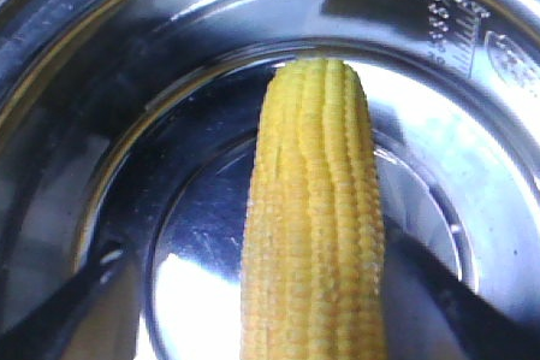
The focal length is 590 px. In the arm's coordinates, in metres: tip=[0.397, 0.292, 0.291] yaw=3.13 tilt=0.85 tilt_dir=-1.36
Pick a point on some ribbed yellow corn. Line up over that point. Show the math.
Ribbed yellow corn: pixel (314, 350)
Going straight down, the gripper lands at: (286, 293)
Offset right in the image ≈ 0.006 m
Offset up in the image ≈ -0.013 m
Image right, in the arm's axes = (cos(yaw), sin(yaw)) = (cos(3.13), sin(3.13)) = (-1.000, 0.012)
Image up, in the arm's axes = (-sin(yaw), cos(yaw)) = (-0.012, -1.000)
Move = offset right × image right + offset up × image up = 0.006 × (-1.000, 0.012) + (-0.013) × (-0.012, -1.000) = (-0.006, 0.013) m
Goal = tip + move = (0.397, 0.292) + (-0.006, 0.013) = (0.391, 0.305) m
Length of the move = √((-0.006)² + 0.013²) = 0.014 m
Already lined up (within 0.02 m)? 0.014 < 0.02, so yes
